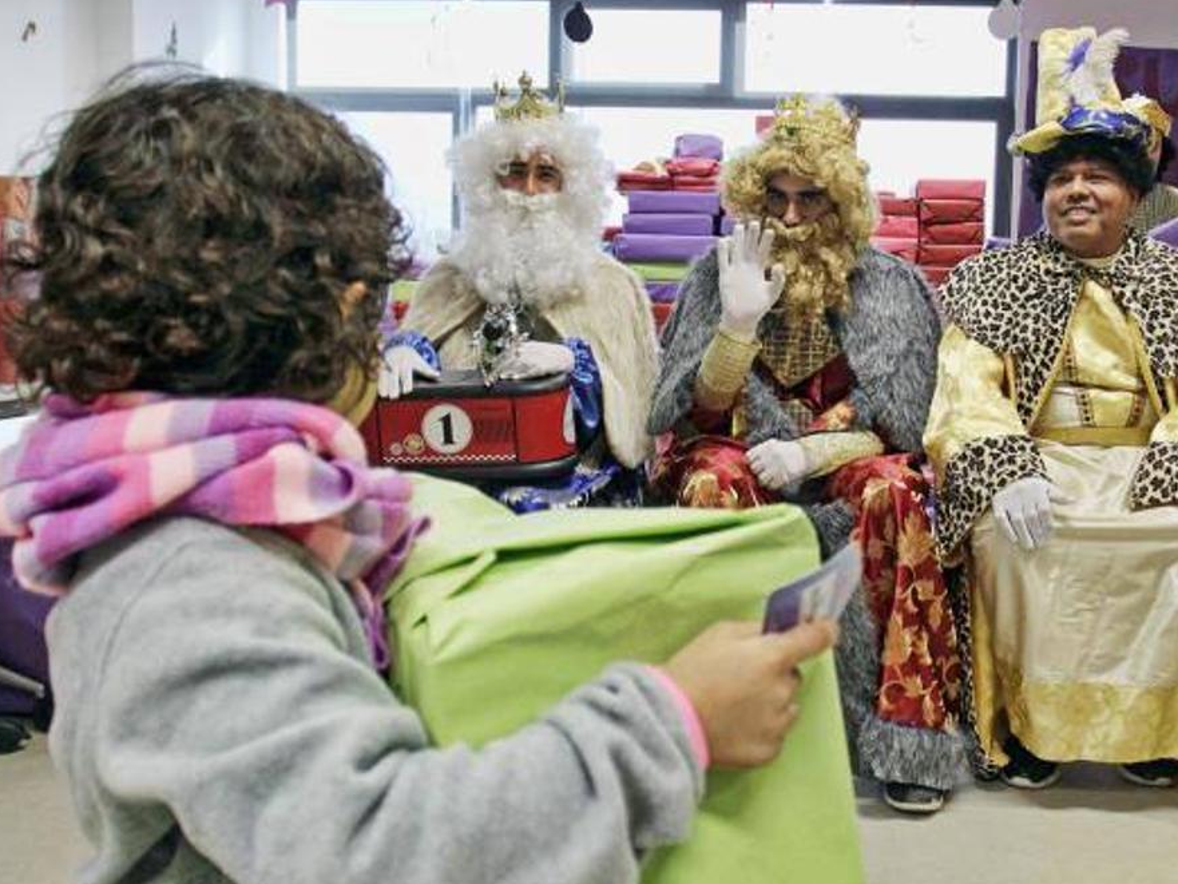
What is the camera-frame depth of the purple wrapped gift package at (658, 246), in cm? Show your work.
Opposite edges: (612, 247), (707, 251)
Physical size across the line of sight ~ 33.6 cm
Apparent size = sqrt((707 - 612)**2 + (251 - 247)**2) = 95 px
Focal length ~ 1600 px
Depth = focal length * physical size / apparent size = 1600 * 33.6 / 95 = 565.9 cm
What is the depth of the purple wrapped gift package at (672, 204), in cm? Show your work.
Opposite edges: (626, 201), (721, 203)
Physical size across the line of sight ~ 33.5 cm
Apparent size = sqrt((721 - 626)**2 + (203 - 201)**2) = 95 px
Depth = focal length * physical size / apparent size = 1600 * 33.5 / 95 = 564.2 cm
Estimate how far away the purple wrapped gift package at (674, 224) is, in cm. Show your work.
Opposite edges: (622, 224), (715, 224)
Physical size across the line of sight ~ 33.2 cm
Apparent size = 715 - 622 = 93 px
Depth = focal length * physical size / apparent size = 1600 * 33.2 / 93 = 571.2 cm
